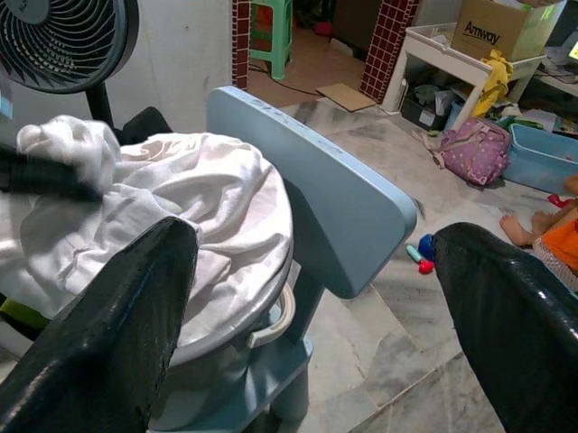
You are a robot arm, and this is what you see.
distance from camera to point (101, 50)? Along the camera's viewing axis, point (101, 50) is 58.8 cm out.
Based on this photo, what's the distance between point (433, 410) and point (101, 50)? The 3D distance between point (433, 410) and point (101, 50) comes to 102.5 cm.
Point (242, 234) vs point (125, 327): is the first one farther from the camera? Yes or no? yes
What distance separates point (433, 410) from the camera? Point (433, 410) appears at a camera distance of 87.4 cm.
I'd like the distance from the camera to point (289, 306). Seen from the camera, point (289, 306) lies at a depth of 44.1 cm.
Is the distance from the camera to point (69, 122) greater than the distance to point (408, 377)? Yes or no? no
